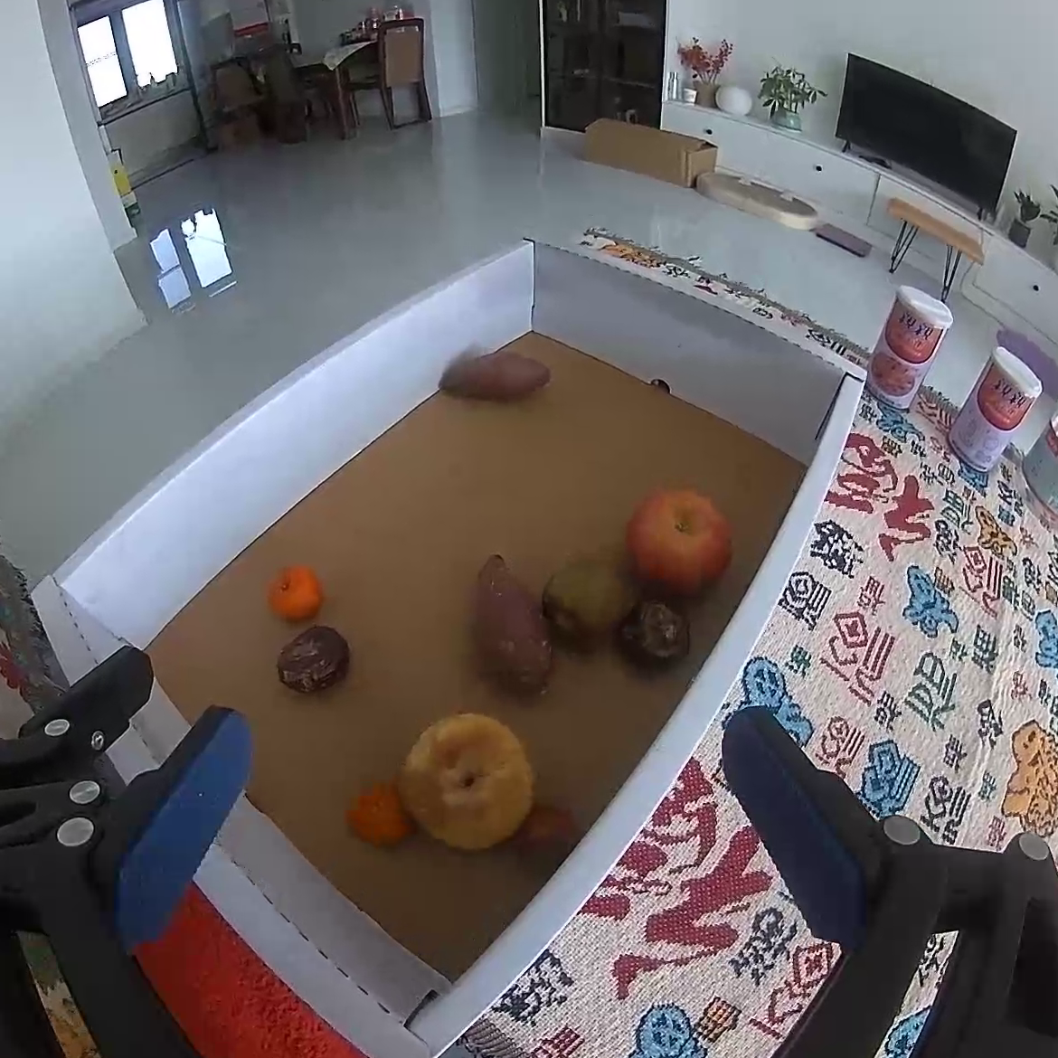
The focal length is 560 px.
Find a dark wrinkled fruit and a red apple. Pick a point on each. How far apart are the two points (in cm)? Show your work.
Dark wrinkled fruit: pixel (653, 633), depth ~ 28.8 cm
Red apple: pixel (679, 543), depth ~ 29.3 cm
Difference across the image ~ 5.1 cm
Depth difference = 29.3 - 28.8 = 0.5 cm
Distance = sqrt(difference across the image**2 + depth difference**2) = sqrt(5.1**2 + 0.5**2) = 5.1 cm
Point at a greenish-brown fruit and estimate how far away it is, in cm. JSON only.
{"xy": [590, 597], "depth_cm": 28.9}
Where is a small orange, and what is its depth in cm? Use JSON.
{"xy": [379, 817], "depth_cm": 24.3}
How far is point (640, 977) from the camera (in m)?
0.213
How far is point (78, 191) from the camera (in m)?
1.098
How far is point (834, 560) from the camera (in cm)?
34.9
